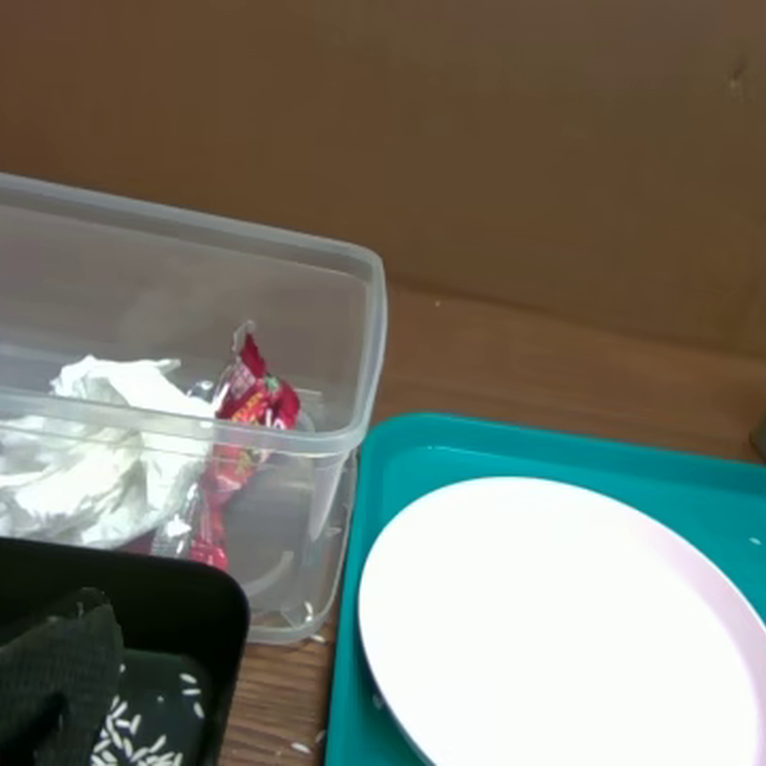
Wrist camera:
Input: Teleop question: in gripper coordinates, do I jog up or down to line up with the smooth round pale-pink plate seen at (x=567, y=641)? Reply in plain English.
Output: Move down.
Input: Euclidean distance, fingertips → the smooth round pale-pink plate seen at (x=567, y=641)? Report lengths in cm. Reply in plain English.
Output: About 22.9 cm from the smooth round pale-pink plate.
